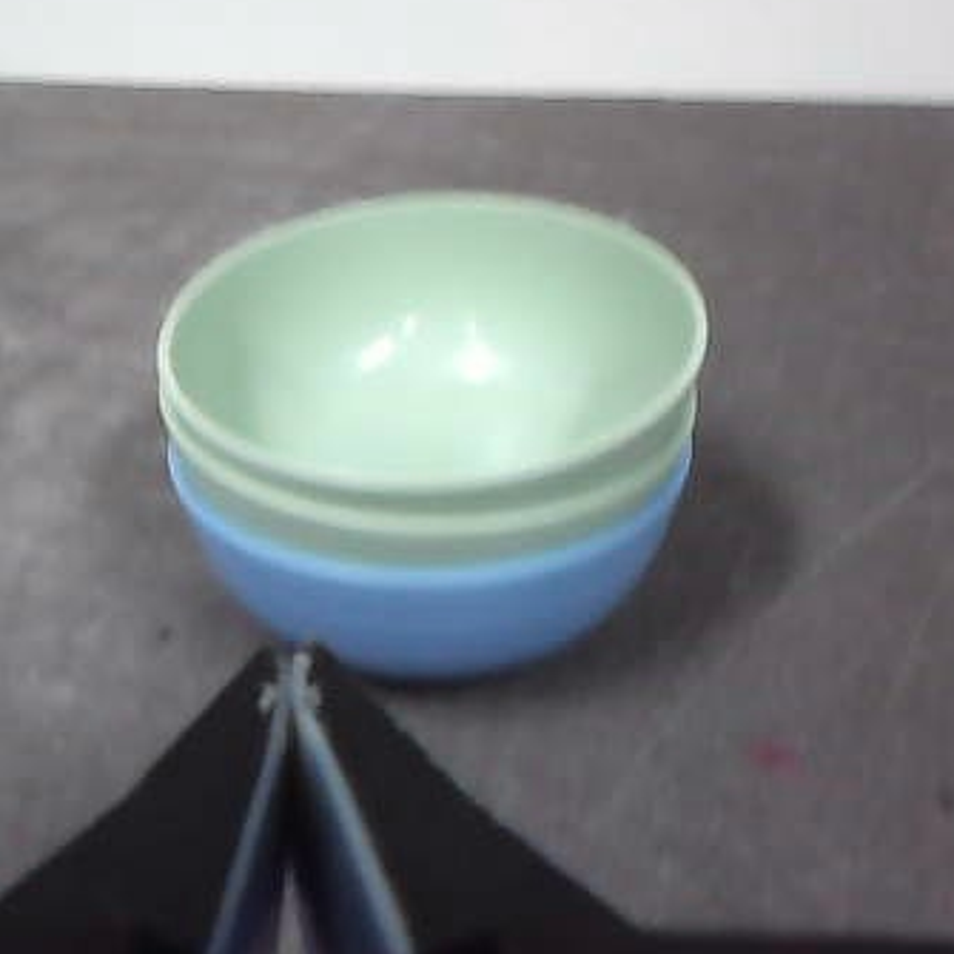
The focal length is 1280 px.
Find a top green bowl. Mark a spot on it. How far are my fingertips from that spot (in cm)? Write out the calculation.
Where the fingertips would meet: pixel (292, 679), depth ≈ 13.4 cm
Top green bowl: pixel (405, 348), depth ≈ 37.8 cm
Ahead = object depth − fingertip depth = 37.8 − 13.4 = 24.4 cm
Right of the fingertips ≈ 3.3 cm
Down from the fingertips ≈ -5.0 cm
Straight-line distance = √(ahead² + right² + down²) = √(24.4² + 3.3² + (-5.0)²) = 25.1 cm
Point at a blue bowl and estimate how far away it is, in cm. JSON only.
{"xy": [420, 622], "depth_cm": 29.2}
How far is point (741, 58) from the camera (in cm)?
69.0
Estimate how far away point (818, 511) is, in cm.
38.6
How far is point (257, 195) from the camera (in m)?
0.651
